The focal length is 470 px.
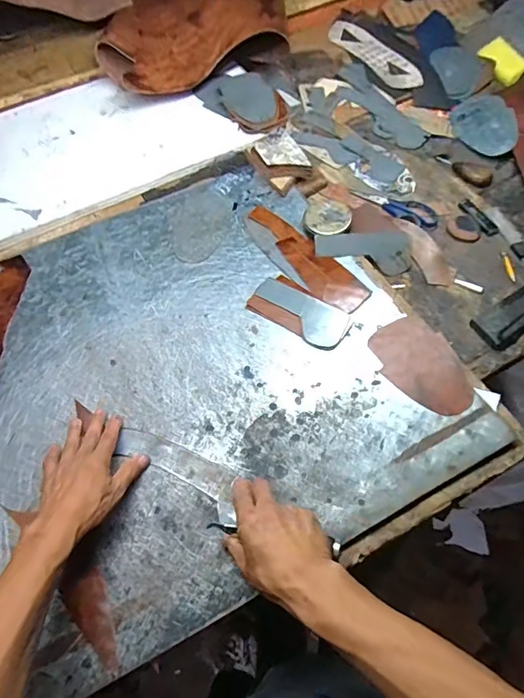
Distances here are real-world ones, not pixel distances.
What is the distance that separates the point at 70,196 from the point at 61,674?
2.297ft

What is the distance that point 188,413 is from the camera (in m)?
0.616

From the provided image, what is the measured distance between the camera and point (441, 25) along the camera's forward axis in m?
1.082

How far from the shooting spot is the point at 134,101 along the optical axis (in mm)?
912

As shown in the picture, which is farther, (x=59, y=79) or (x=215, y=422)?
(x=59, y=79)

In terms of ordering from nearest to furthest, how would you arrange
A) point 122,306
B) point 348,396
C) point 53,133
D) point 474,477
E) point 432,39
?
point 474,477
point 348,396
point 122,306
point 53,133
point 432,39

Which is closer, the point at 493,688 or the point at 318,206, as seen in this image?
the point at 493,688

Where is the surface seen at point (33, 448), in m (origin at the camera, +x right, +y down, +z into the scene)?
(-0.290, 0.126, 0.599)

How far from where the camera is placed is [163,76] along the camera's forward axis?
891 mm

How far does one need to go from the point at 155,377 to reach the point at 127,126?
537 mm

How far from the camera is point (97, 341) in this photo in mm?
676

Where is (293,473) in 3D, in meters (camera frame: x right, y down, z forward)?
(0.038, 0.150, 0.569)

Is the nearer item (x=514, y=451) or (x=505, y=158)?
(x=514, y=451)

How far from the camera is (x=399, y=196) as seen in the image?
2.716ft

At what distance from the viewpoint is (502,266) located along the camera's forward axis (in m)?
0.741

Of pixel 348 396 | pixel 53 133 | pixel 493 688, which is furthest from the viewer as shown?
pixel 53 133

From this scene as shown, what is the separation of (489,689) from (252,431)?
0.347 metres

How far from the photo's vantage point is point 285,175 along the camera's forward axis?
0.806 m

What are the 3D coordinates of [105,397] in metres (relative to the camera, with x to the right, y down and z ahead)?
(-0.209, 0.065, 0.631)

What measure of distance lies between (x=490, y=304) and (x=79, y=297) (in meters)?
0.620

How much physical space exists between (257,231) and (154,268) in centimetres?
17.6

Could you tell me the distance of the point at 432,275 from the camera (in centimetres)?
73.7
